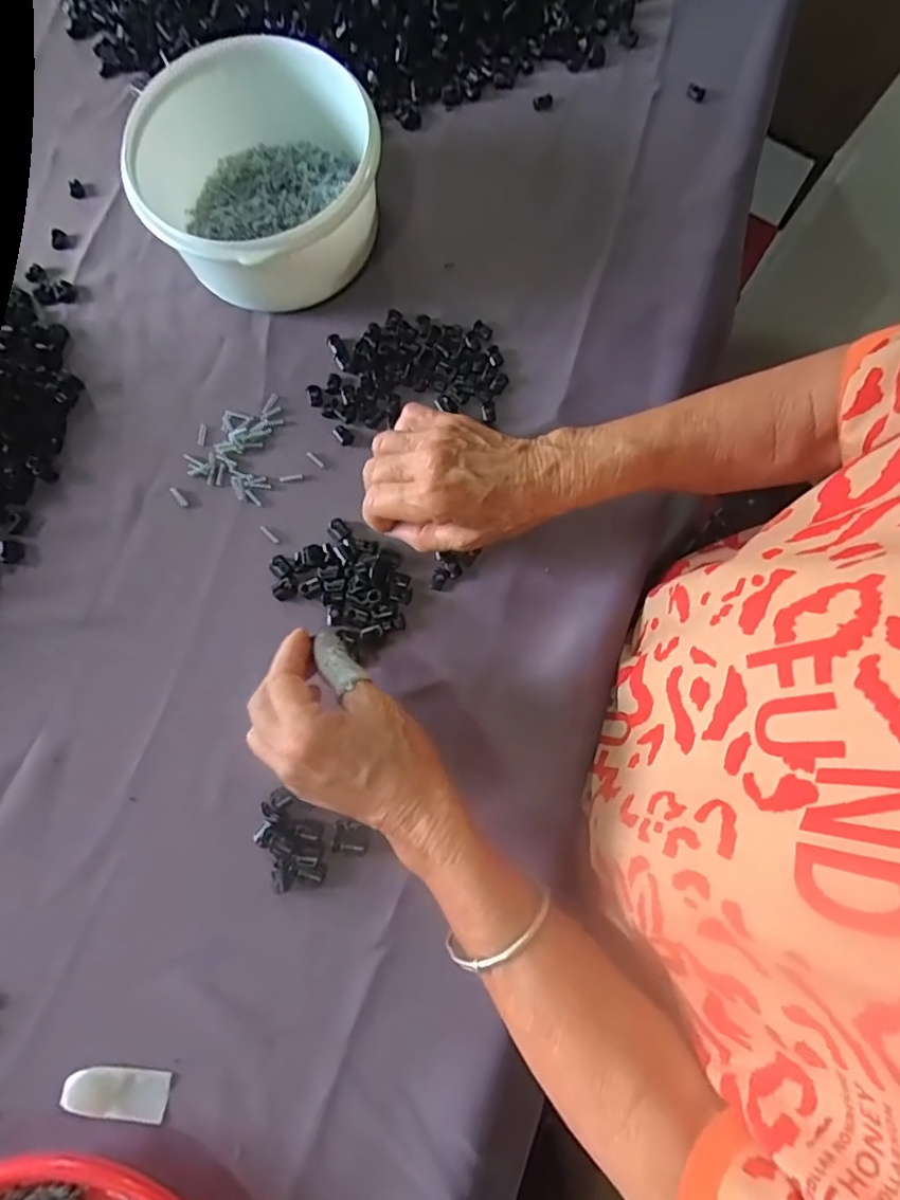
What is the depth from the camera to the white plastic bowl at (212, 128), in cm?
41.1
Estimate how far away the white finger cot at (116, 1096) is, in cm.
33.7
